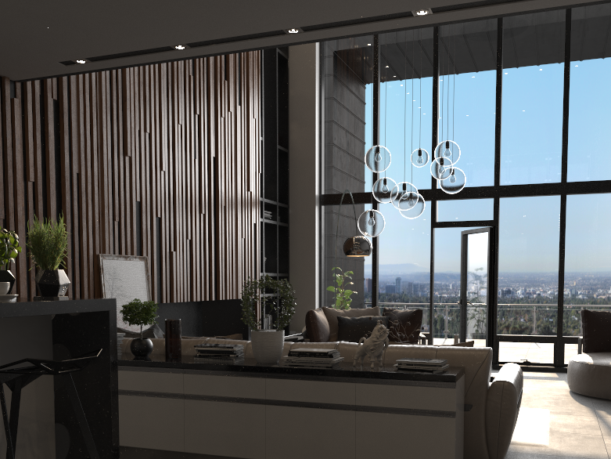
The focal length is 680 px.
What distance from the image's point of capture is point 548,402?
6774 mm

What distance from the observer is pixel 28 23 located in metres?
3.97

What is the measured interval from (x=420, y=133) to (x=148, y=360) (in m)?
6.72

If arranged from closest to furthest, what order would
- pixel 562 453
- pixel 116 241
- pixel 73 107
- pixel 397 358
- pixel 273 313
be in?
1. pixel 397 358
2. pixel 562 453
3. pixel 73 107
4. pixel 116 241
5. pixel 273 313

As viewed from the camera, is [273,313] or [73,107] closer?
[73,107]

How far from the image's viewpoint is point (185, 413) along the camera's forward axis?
430 centimetres

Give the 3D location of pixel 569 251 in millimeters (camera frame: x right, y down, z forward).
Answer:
(3555, 300, 9351)

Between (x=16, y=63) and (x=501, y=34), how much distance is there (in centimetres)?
701

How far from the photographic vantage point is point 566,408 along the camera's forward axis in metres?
6.43

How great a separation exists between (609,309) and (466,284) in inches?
80.3

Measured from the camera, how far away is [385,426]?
12.6 feet

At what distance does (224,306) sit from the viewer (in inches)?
336

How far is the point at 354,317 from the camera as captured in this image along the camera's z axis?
8432 millimetres

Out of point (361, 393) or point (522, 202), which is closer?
point (361, 393)

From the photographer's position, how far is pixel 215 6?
3.77 meters

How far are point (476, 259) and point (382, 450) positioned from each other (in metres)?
6.65

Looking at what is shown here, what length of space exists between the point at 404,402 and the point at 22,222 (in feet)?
9.96

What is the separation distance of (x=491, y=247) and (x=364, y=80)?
3.09 meters

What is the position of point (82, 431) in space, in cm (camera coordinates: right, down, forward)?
(-84, 75, 247)

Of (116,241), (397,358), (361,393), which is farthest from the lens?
(116,241)

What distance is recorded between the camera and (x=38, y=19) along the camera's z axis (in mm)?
3923

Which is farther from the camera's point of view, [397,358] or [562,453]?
[562,453]

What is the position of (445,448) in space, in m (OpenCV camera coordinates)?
(0.79, 1.22, 3.72)
